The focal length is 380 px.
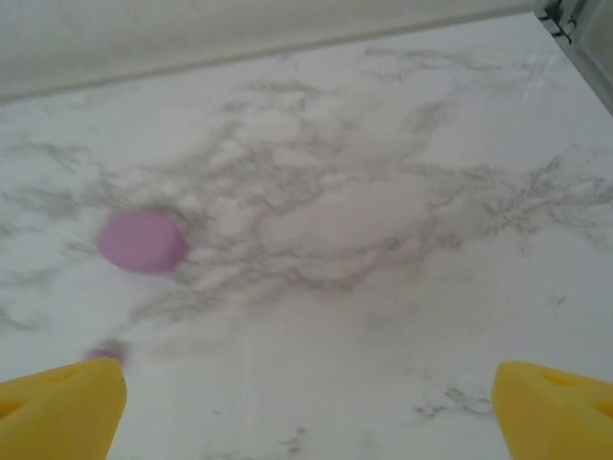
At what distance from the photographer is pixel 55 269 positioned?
283 millimetres

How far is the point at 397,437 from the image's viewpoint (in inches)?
8.01

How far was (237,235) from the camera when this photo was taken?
0.921 ft

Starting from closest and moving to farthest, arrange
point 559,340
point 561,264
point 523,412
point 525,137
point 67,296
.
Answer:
point 523,412, point 559,340, point 561,264, point 67,296, point 525,137

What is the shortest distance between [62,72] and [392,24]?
1.210ft

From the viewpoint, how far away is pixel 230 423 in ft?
0.710

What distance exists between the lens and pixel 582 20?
39.6 centimetres

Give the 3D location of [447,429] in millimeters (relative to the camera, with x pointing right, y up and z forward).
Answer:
(76, -109, 202)

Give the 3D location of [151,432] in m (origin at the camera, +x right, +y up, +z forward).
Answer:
(-0.092, -0.119, 0.219)

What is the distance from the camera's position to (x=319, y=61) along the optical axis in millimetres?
373

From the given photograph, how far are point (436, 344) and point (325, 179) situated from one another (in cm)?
14.5

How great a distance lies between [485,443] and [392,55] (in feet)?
1.086

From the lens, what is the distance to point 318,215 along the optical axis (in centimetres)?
28.2

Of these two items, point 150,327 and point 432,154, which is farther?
point 432,154

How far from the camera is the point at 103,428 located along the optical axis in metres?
0.085

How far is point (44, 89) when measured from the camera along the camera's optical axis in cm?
41.2

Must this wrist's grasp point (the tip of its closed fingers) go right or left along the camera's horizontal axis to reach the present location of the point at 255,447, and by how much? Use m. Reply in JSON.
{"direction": "left", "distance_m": 0.031}

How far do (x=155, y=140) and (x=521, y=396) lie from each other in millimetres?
342

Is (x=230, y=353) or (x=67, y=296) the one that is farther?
(x=67, y=296)

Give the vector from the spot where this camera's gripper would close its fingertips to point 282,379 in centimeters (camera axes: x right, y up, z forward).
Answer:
(-1.7, -5.5, 13.2)

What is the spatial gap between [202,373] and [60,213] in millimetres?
193

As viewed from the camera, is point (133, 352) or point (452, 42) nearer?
point (133, 352)

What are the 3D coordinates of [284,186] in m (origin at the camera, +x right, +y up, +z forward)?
(-0.018, 0.035, 0.298)

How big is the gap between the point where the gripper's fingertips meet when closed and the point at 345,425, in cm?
13.9

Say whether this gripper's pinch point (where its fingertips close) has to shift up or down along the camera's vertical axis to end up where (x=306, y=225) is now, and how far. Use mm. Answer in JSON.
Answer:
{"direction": "up", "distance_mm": 39}

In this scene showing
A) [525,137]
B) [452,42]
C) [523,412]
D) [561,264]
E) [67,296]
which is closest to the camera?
[523,412]

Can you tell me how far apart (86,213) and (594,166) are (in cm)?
40.0
